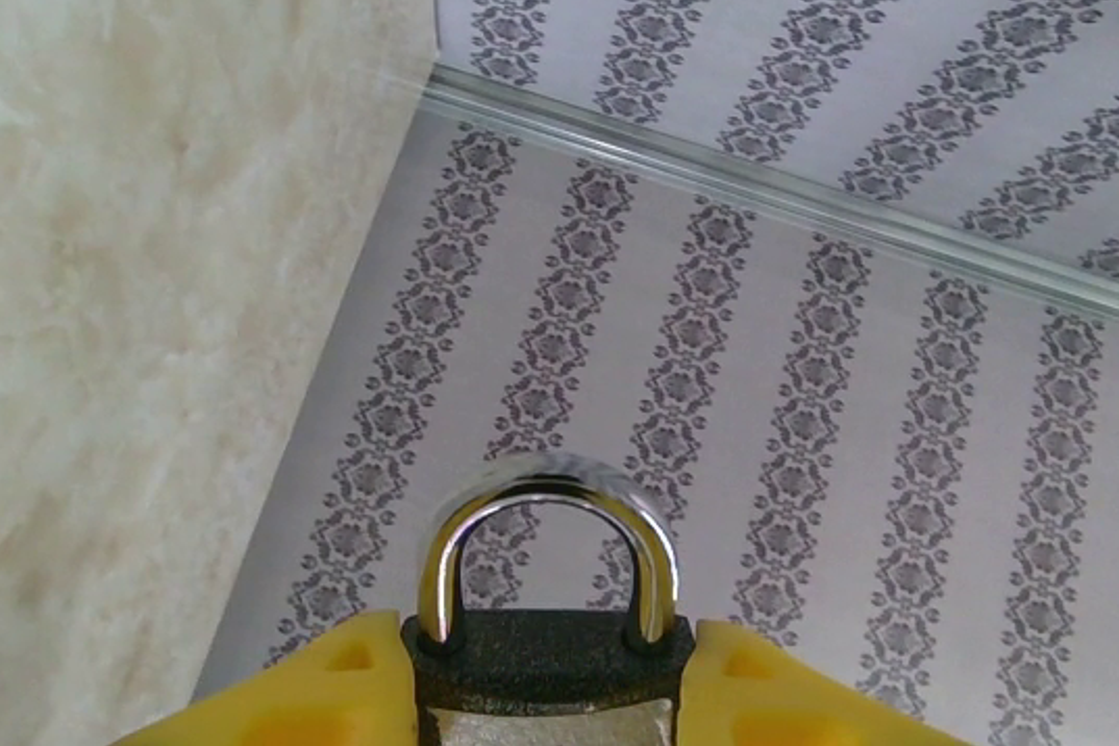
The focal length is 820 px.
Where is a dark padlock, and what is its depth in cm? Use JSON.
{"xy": [546, 705], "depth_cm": 8.3}
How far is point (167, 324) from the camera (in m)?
0.418
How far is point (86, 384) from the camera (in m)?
0.357
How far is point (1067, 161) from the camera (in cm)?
73.2
